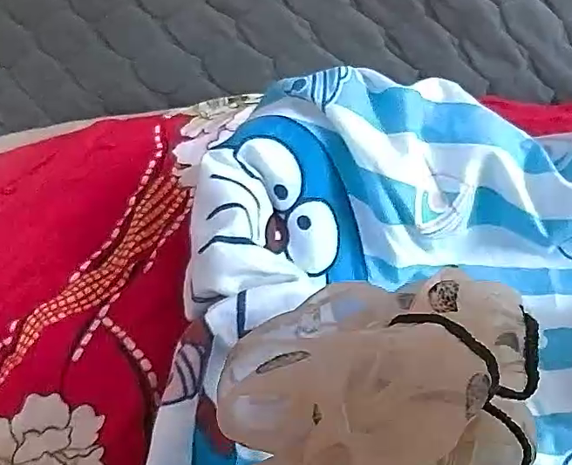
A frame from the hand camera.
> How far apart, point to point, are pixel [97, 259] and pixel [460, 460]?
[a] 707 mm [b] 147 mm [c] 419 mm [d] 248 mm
[d]
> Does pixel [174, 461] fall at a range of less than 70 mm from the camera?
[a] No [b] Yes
[a]
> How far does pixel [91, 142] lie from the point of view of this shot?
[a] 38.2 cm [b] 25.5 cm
[a]
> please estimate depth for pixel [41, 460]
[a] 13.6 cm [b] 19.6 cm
[b]
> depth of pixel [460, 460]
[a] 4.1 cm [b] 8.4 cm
[b]
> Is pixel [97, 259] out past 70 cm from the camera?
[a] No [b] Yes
[a]
